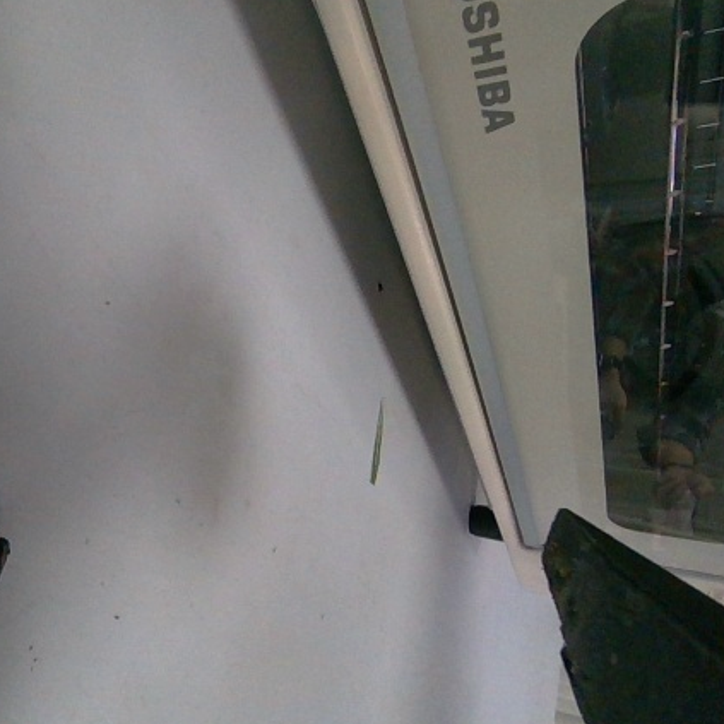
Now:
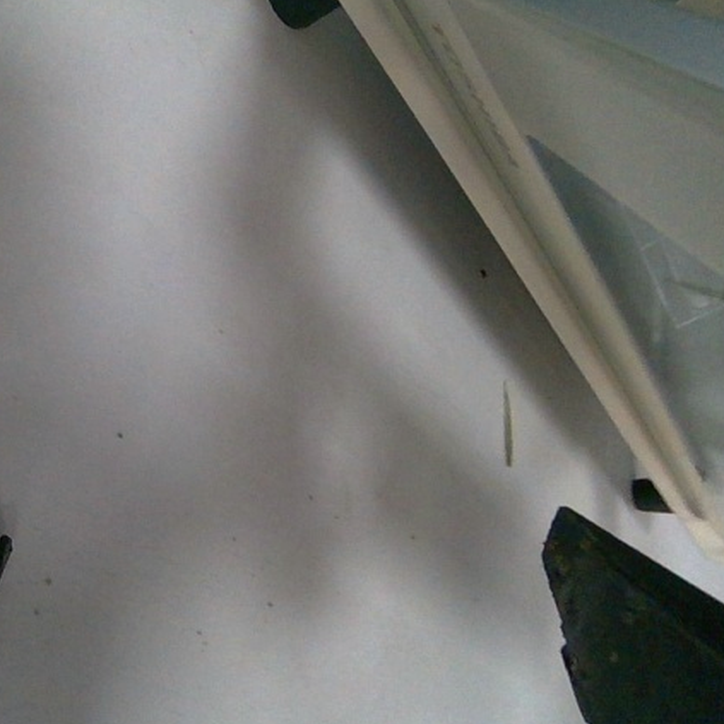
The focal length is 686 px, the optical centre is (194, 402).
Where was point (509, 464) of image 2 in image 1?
[373, 482]
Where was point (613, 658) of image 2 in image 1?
on the gripper
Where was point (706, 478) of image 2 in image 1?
[541, 513]
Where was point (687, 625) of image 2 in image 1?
on the gripper
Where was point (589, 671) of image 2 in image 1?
on the gripper
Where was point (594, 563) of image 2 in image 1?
on the gripper
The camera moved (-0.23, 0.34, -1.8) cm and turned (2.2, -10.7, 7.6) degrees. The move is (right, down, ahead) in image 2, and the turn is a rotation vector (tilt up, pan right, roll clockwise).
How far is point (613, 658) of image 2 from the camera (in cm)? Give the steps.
In image 1: it moves with the camera, so can't triangulate
Depth by eye ≈ 8.3 cm
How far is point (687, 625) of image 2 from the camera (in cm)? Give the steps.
In image 1: it moves with the camera, so can't triangulate
Depth by eye ≈ 7.3 cm
